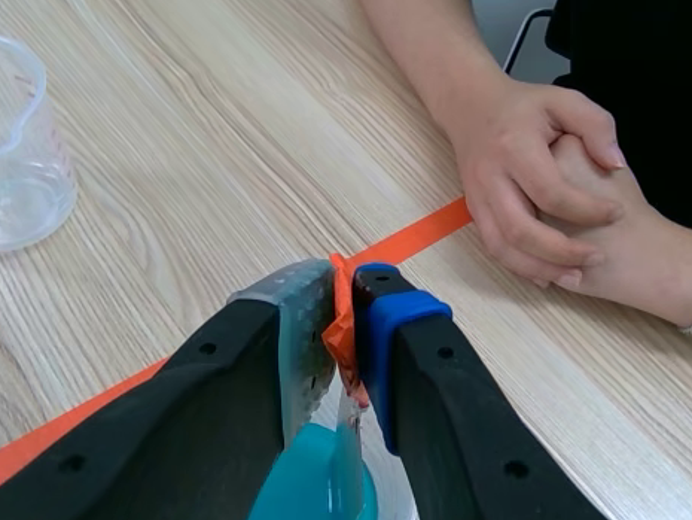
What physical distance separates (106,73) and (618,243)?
37.3 cm

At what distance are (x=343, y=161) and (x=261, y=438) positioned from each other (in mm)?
327

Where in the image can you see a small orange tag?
[341, 322]

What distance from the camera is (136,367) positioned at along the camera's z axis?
1.024ft

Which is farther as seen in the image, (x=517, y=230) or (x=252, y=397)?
(x=517, y=230)

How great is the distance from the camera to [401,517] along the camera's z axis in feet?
0.80

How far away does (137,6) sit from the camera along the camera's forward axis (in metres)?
0.49

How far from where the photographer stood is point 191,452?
0.255 feet

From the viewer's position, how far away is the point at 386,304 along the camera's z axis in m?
0.10

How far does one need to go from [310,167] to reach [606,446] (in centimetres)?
25.5

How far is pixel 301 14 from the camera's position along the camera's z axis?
50.7cm

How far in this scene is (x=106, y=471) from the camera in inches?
2.52

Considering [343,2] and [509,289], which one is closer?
[509,289]

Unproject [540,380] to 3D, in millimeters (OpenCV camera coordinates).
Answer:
(112, 69, 324)

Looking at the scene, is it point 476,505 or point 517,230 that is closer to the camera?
point 476,505

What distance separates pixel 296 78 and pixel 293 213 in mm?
135

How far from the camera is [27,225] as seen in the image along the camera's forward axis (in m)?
0.33

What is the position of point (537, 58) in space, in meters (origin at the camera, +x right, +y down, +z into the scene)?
(0.253, -0.266, 0.752)
